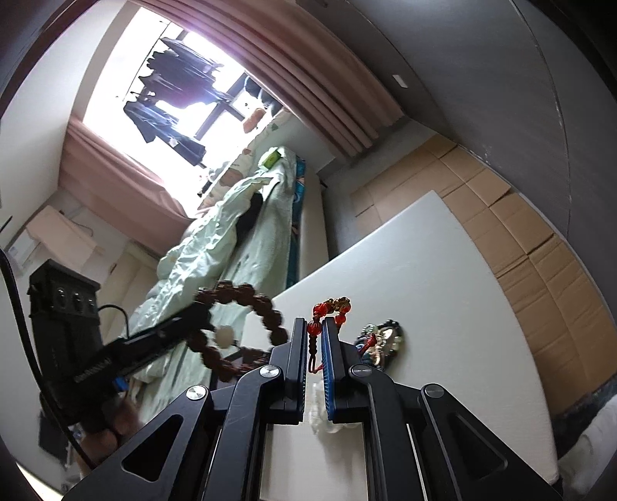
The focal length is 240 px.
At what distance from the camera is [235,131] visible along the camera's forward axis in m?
2.244

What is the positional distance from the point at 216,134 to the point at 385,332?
2.828 meters

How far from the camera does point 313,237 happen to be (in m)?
1.004

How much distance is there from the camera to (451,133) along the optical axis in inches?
33.77

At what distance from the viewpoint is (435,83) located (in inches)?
23.80

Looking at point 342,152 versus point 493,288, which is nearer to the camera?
point 493,288

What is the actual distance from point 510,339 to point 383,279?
0.169 metres

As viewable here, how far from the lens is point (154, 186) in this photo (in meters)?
1.630

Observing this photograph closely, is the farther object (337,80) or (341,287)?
(337,80)

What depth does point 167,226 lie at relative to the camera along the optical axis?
6.305ft

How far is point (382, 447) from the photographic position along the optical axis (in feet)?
0.143

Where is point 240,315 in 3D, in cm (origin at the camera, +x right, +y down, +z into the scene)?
(-16.6, 11.9, 53.2)

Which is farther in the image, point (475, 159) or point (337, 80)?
point (337, 80)

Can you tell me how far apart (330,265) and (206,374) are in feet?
1.324

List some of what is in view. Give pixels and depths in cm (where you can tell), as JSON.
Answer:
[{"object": "pale pendant", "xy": [379, 340], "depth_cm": 23.1}, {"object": "bracelet", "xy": [239, 331]}]

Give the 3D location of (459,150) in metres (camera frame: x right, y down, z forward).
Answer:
(0.694, -0.539, 0.862)

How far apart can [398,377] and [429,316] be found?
0.066 meters

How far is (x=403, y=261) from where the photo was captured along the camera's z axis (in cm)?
26.9
